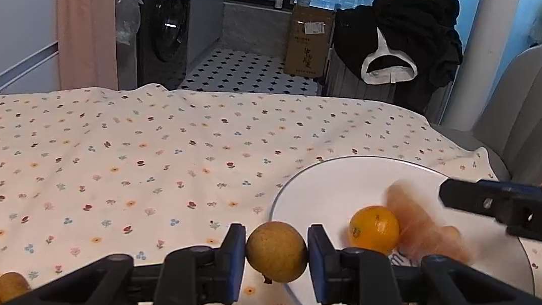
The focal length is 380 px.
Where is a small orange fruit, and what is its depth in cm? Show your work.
Pixel: (373, 227)
Edges: (350, 221), (399, 234)
Apparent size = sqrt((399 - 350)^2 + (234 - 221)^2) = 51 px
Real size: about 3.8 cm
Distance from the camera = focal length * real size / apparent size = 380 * 3.8 / 51 = 28.3 cm
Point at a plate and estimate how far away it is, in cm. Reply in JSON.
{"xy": [331, 190], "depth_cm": 30.2}
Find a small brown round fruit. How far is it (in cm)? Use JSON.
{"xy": [275, 247], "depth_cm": 13.6}
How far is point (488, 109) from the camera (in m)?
1.123
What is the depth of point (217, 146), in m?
0.376
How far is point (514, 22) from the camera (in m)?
1.022
